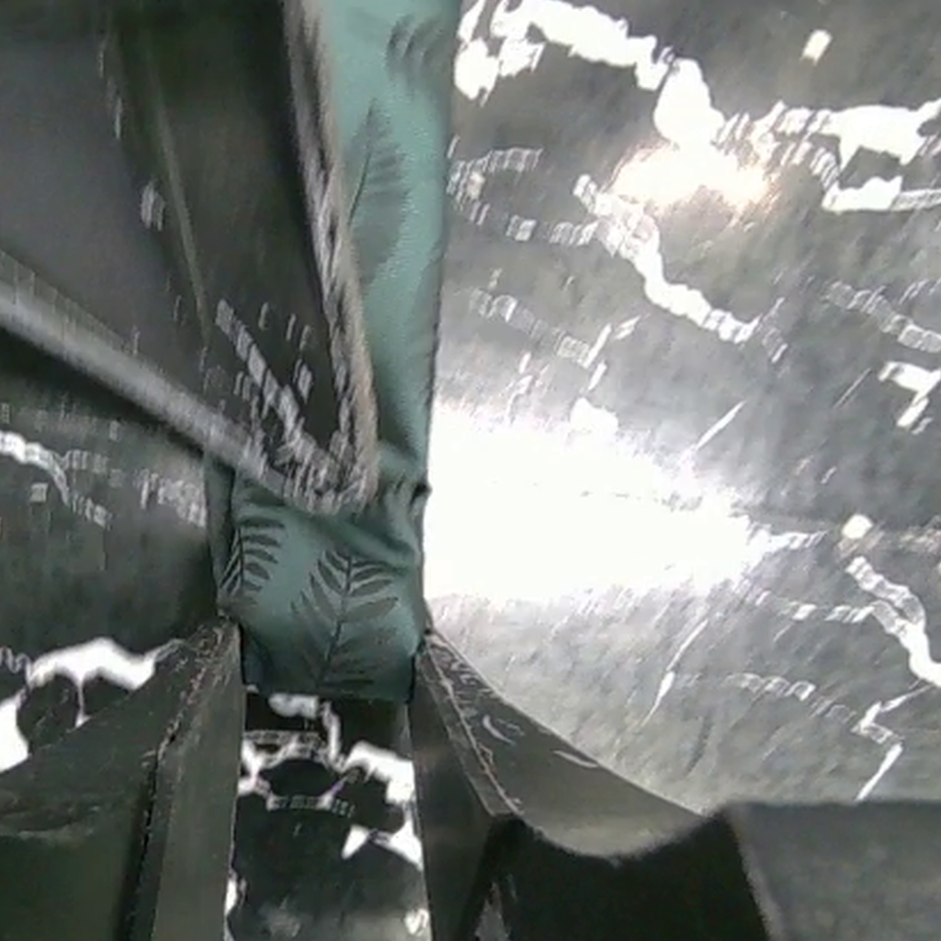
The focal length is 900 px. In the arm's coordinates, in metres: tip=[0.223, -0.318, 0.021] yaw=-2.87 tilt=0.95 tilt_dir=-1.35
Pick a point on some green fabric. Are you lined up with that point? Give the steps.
Green fabric: at (323, 591)
Spot straight below the gripper: (332, 647)
Error right in the image ≈ -0.001 m
Error up in the image ≈ 0.010 m
Image right, in the arm's axes = (cos(yaw), sin(yaw)) = (cos(-2.87), sin(-2.87)) = (-0.963, -0.268)
Image up, in the arm's axes = (-sin(yaw), cos(yaw)) = (0.268, -0.963)
Move = error right × image right + error up × image up = -0.001 × (-0.963, -0.268) + 0.010 × (0.268, -0.963) = (0.004, -0.009) m
Goal = tip + move = (0.223, -0.318) + (0.004, -0.009) = (0.227, -0.327) m
Length of the move = √(0.004² + (-0.009)²) = 0.010 m
Lined up (within 0.02 m)? 0.010 < 0.02, so yes
